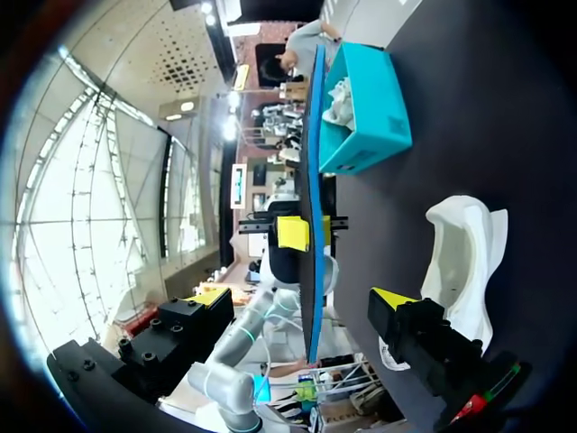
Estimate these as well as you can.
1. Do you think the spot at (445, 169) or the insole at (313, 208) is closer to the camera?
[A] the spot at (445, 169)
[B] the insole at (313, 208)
[B] the insole at (313, 208)
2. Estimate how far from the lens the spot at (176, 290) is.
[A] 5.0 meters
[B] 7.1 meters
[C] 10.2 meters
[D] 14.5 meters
[A] 5.0 meters
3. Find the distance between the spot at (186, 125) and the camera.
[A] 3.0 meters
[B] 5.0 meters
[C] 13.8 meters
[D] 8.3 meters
[B] 5.0 meters
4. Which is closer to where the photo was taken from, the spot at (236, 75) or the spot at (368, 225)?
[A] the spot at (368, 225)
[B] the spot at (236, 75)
[A] the spot at (368, 225)
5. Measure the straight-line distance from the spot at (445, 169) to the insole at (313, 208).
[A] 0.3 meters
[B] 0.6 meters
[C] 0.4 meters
[A] 0.3 meters
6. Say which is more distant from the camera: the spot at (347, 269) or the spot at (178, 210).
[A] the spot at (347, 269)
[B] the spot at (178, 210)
[B] the spot at (178, 210)
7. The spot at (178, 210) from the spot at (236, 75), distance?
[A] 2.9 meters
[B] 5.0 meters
[B] 5.0 meters
